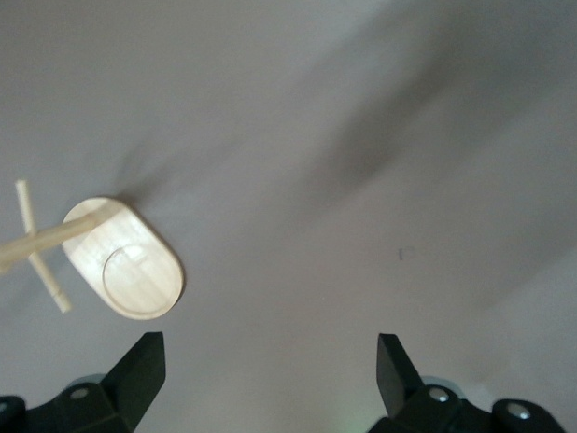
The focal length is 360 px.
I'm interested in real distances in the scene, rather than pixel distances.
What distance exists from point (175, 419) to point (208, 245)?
33.2cm

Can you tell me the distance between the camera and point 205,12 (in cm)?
52.1

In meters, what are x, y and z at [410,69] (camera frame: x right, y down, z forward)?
(0.181, -0.218, 0.533)

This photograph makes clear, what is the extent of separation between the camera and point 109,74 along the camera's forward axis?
53.7 cm

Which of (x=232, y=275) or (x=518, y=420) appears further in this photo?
(x=232, y=275)

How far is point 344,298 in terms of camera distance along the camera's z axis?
0.601 metres

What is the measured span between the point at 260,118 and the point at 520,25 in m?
0.404

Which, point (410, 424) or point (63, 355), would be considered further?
point (63, 355)

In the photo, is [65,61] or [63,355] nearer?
[65,61]

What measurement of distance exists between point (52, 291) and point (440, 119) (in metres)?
0.571

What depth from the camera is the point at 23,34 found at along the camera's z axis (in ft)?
1.730

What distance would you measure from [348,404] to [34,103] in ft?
2.332

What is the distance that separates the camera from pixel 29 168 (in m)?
0.563

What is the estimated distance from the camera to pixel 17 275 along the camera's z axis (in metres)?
0.597

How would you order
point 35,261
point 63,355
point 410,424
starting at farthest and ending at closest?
point 63,355, point 35,261, point 410,424

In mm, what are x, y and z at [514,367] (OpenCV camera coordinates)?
(398, 265, 624)

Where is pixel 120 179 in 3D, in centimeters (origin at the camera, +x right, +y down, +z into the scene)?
(-26.1, -5.8, 56.6)

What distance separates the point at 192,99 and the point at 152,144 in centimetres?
9.2

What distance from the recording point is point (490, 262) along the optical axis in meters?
0.588

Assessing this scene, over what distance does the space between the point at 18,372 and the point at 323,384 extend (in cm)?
53.2

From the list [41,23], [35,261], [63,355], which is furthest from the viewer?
[63,355]

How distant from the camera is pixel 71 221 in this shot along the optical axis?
20.57 inches

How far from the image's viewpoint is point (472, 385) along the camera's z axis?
63.2 centimetres
